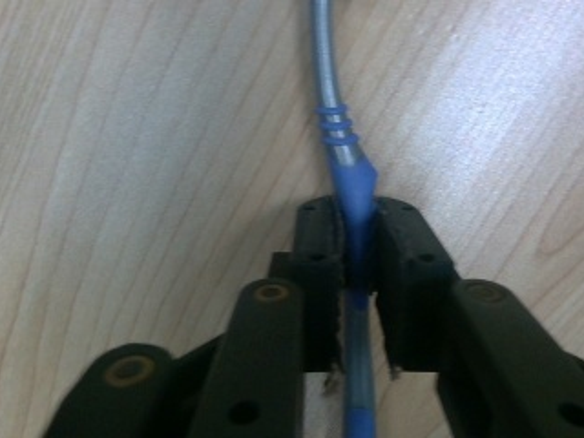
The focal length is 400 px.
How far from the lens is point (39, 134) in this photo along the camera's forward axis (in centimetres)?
10.5

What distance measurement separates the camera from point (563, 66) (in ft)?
0.296

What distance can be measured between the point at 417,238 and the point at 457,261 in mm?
37

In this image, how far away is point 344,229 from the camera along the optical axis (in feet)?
0.286

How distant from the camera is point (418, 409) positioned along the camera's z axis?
0.118 metres

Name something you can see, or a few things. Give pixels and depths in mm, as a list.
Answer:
- wooden table (114, 137): 104 mm

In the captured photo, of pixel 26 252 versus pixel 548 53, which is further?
pixel 26 252

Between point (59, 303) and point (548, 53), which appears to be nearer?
point (548, 53)

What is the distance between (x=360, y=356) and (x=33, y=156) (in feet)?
0.321

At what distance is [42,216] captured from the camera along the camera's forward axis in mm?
112

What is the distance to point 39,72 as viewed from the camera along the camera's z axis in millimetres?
101

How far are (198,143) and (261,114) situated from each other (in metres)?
0.018

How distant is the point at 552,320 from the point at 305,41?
0.332 ft

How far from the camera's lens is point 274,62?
0.314 ft

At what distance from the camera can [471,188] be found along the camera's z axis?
9.9 centimetres

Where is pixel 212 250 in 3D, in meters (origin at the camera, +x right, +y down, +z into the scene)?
(-0.021, 0.009, 0.110)

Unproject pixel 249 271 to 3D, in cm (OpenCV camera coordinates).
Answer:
(-1.2, 1.4, 11.1)
